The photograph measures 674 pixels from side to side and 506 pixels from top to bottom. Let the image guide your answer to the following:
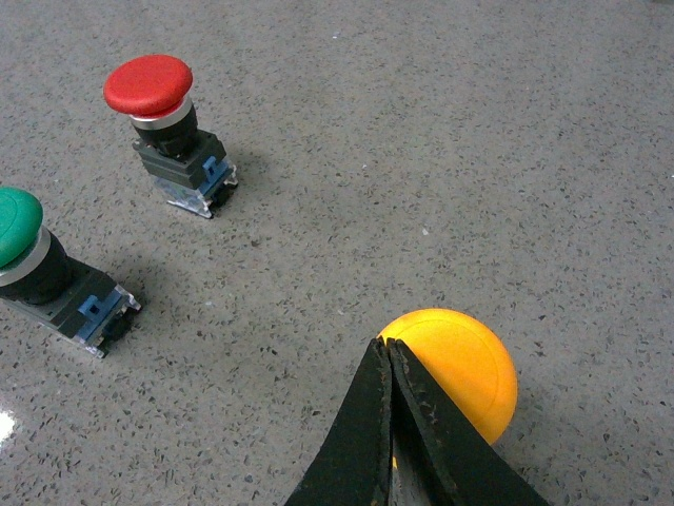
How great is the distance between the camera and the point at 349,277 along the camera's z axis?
0.706 feet

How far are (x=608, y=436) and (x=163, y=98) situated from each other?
0.232 metres

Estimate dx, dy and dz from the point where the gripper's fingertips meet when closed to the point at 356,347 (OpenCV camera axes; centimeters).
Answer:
(0.1, 1.9, 9.4)

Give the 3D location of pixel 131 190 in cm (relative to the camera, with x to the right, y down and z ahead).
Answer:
(-12.8, -4.2, 25.9)

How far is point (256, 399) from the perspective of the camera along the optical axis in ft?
0.604

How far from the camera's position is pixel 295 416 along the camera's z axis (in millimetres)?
179

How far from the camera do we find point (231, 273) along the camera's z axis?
0.221 metres

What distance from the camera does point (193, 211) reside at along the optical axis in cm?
24.3

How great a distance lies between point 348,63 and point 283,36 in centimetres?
7.0

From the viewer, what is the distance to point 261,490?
0.541 ft

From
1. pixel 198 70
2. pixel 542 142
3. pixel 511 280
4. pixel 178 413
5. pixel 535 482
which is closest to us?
pixel 535 482

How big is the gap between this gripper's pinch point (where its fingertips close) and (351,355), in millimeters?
95

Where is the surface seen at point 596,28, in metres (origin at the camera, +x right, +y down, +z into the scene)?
(0.206, -0.182, 0.329)

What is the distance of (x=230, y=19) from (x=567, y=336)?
36.6 cm

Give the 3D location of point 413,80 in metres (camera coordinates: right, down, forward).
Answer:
(0.055, -0.129, 0.304)

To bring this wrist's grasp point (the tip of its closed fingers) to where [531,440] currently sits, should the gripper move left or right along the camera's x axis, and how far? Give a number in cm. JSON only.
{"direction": "right", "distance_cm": 7.1}

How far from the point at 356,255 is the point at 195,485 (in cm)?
12.7

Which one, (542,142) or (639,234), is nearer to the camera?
(639,234)

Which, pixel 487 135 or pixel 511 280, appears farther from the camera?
pixel 487 135

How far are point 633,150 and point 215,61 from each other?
30.4cm

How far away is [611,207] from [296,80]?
22.6 centimetres

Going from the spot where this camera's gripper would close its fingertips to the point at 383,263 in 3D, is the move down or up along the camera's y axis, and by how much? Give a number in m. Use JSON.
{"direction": "up", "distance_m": 0.020}

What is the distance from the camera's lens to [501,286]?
207mm

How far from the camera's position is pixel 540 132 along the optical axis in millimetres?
267

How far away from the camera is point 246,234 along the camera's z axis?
235 millimetres

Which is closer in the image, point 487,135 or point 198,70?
point 487,135

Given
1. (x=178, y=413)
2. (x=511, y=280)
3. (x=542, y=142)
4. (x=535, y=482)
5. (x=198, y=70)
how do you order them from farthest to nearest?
(x=198, y=70)
(x=542, y=142)
(x=511, y=280)
(x=178, y=413)
(x=535, y=482)
